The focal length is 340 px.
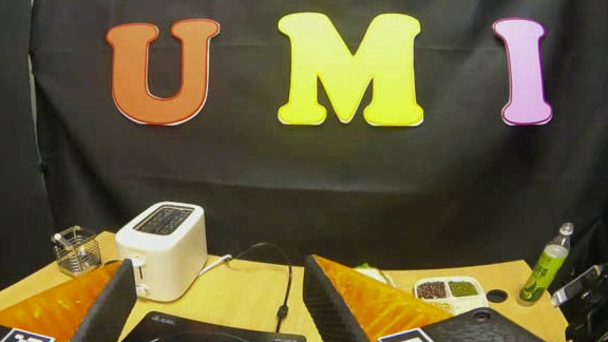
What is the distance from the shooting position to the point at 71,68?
2.299 ft

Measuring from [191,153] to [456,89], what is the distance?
64.7 centimetres

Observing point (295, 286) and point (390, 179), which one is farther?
point (390, 179)

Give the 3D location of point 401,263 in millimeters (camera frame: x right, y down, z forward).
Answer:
(262, 276, 829)

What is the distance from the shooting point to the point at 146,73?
0.714m

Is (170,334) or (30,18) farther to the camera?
(30,18)

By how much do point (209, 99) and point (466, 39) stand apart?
24.94 inches

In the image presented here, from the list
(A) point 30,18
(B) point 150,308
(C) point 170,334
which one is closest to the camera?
(C) point 170,334

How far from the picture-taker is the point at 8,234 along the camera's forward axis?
64.7 cm

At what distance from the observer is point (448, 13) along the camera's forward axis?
2.175 ft

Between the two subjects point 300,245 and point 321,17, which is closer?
point 321,17

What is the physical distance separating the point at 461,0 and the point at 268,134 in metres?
0.599

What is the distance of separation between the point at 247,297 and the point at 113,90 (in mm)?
642

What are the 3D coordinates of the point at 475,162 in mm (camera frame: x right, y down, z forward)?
(418, -7, 743)

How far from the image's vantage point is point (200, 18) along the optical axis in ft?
2.240

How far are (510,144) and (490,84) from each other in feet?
0.558

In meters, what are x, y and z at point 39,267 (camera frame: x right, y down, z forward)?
(-0.748, 0.374, 0.742)

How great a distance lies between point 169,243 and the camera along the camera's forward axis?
52.5 centimetres

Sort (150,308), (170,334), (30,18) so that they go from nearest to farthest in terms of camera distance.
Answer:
(170,334) → (150,308) → (30,18)

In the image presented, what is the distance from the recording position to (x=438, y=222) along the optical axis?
2.595 ft

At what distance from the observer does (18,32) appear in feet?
1.928

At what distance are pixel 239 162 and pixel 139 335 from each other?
18.97 inches

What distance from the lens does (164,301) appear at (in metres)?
0.549
